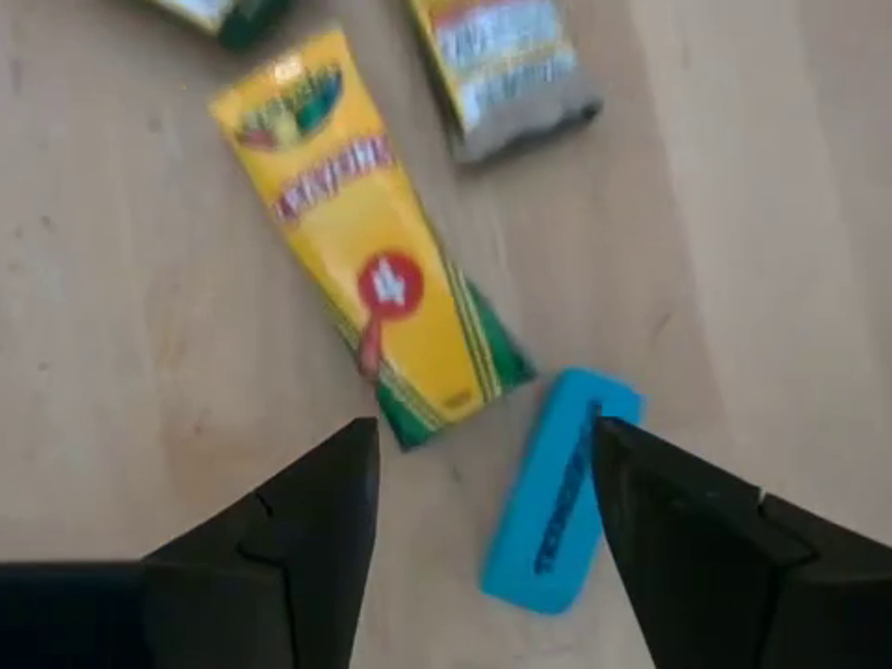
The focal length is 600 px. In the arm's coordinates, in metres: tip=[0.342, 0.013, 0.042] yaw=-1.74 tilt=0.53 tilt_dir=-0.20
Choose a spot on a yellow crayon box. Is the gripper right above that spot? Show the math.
Yellow crayon box: pixel (374, 279)
Where the gripper would land: (465, 439)
Error right in the picture ≈ -0.021 m
Error up in the picture ≈ 0.035 m
Picture right, in the arm's axes = (cos(yaw), sin(yaw)) = (cos(-1.74), sin(-1.74)) = (-0.168, -0.986)
Picture up, in the arm's axes = (-sin(yaw), cos(yaw)) = (0.986, -0.168)
Move = error right * picture right + error up * picture up = -0.021 * (-0.168, -0.986) + 0.035 * (0.986, -0.168) = (0.038, 0.015) m
Target = tip + move = (0.342, 0.013) + (0.038, 0.015) = (0.380, 0.028) m
Distance to move = sqrt(0.038^2 + 0.015^2) = 0.041 m
Lined up (within 0.02 m)? 0.041 >= 0.02, so no
